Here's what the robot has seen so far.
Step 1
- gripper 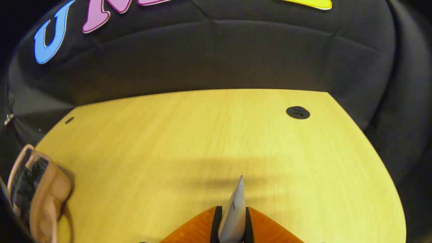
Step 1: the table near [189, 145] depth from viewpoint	0.29 m
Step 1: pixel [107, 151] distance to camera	0.30 m
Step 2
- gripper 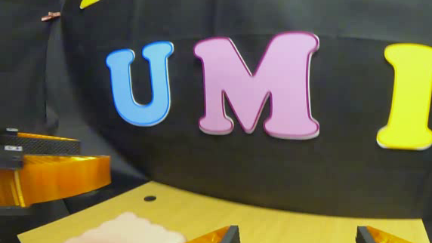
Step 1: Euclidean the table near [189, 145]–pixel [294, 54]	0.36 m
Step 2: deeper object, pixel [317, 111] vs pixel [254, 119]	pixel [254, 119]
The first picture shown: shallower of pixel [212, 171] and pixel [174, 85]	pixel [212, 171]
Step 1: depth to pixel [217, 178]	0.22 m
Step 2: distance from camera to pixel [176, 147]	0.86 m
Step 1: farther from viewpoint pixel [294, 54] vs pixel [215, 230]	pixel [294, 54]
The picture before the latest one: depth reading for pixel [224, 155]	0.25 m
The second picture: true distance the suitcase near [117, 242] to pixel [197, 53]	0.72 m
